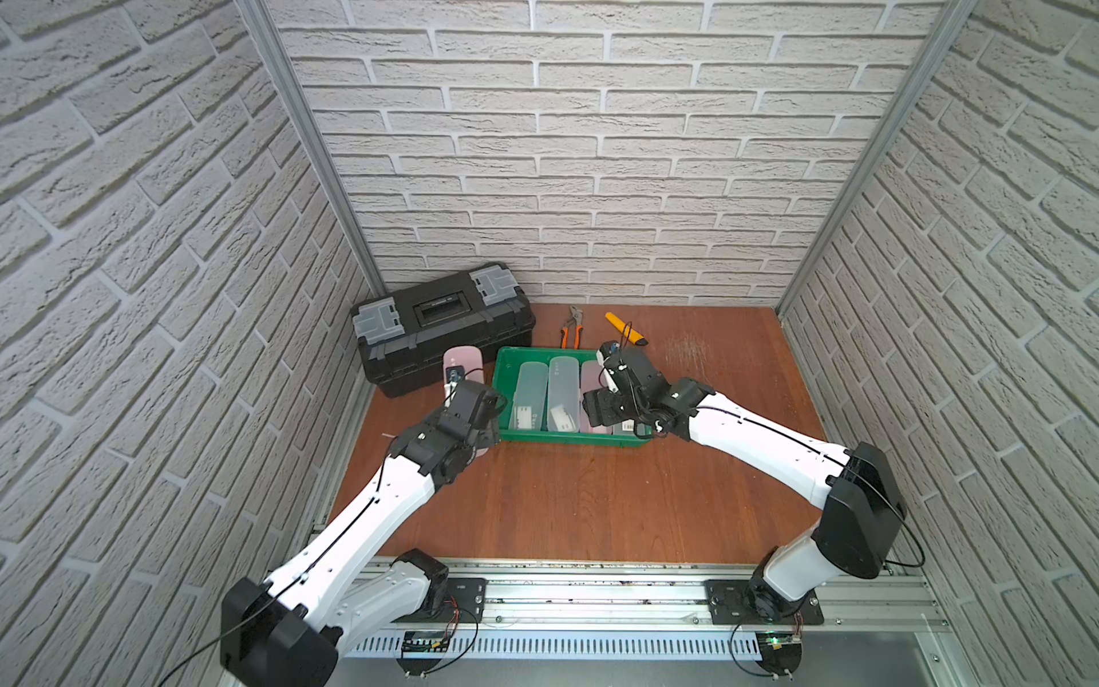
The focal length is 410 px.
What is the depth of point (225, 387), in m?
0.671
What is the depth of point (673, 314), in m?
1.237
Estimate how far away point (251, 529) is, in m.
0.737
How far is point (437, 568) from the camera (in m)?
0.671
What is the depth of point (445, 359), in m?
0.824
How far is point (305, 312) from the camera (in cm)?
88.0
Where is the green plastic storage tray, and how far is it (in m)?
(506, 360), 1.069 m
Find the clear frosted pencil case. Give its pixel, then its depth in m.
(526, 413), 0.985 m
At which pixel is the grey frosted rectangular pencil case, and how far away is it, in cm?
(628, 426), 92.7 cm
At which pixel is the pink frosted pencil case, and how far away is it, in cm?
(471, 358), 83.0 cm
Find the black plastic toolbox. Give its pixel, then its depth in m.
(404, 337), 0.928 m
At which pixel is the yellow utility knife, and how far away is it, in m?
(634, 336), 1.154 m
